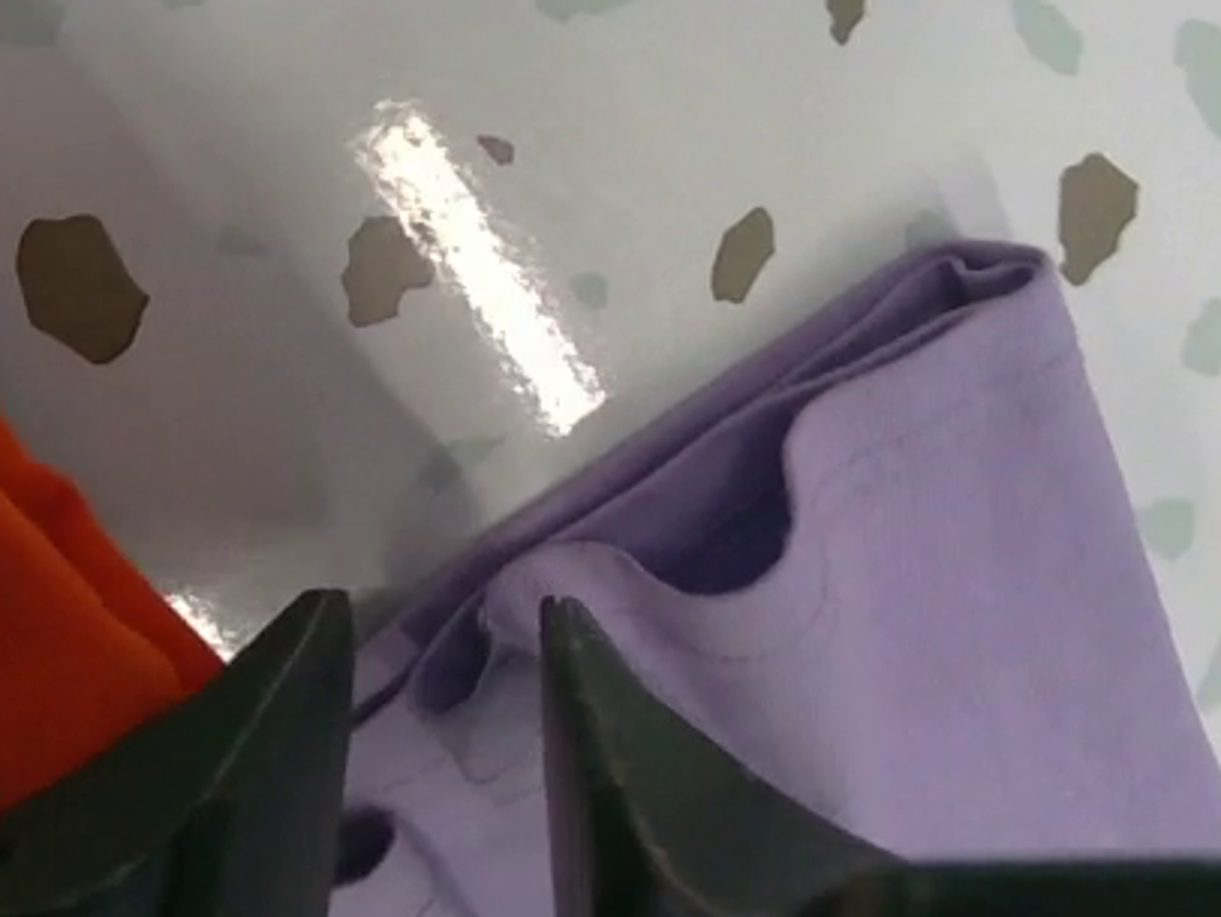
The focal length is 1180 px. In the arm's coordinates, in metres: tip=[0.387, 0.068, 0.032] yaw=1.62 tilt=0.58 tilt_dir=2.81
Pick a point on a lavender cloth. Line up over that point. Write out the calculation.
Lavender cloth: pixel (864, 557)
Spot straight below the gripper: (412, 552)
Error right in the image ≈ 0.066 m
Error up in the image ≈ -0.003 m
Image right, in the arm's axes = (cos(yaw), sin(yaw)) = (cos(1.62), sin(1.62)) = (-0.049, 0.999)
Image up, in the arm's axes = (-sin(yaw), cos(yaw)) = (-0.999, -0.049)
Move = error right · image right + error up · image up = 0.066 · (-0.049, 0.999) + (-0.003) · (-0.999, -0.049) = (0.000, 0.066) m
Target = tip + move = (0.387, 0.068) + (0.000, 0.066) = (0.387, 0.134) m
Distance to move = √(0.000² + 0.066²) = 0.066 m
Lined up before moving (within 0.02 m)? 0.066 ≥ 0.02, so no
